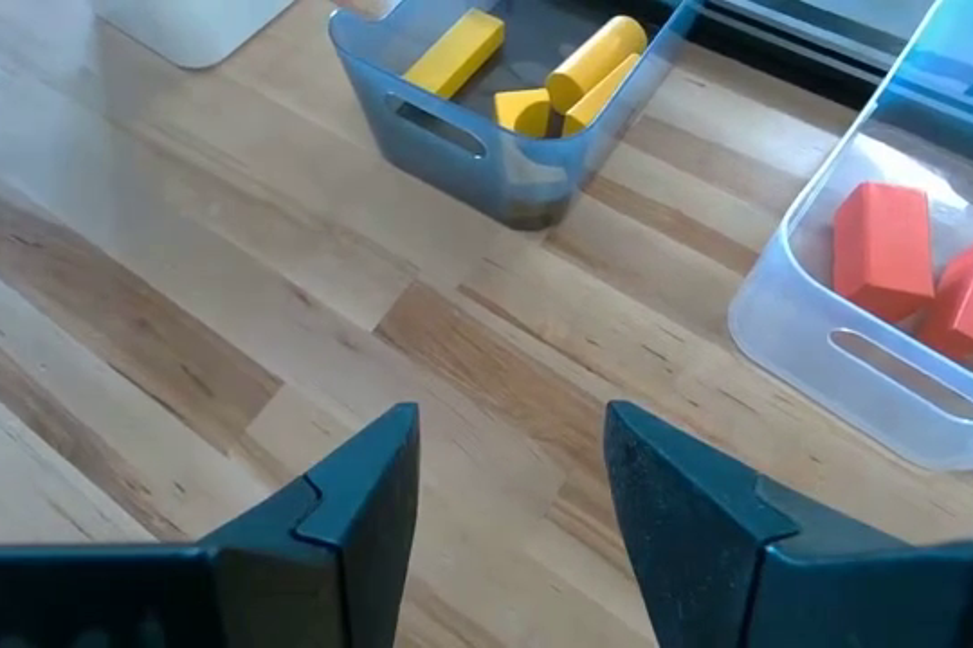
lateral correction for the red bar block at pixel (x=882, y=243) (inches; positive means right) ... +7
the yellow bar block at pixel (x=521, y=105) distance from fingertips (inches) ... 10
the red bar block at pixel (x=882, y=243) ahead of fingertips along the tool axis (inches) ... 7
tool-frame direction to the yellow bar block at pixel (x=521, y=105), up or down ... up
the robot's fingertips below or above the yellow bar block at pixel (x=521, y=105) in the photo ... below
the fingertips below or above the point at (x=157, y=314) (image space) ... below
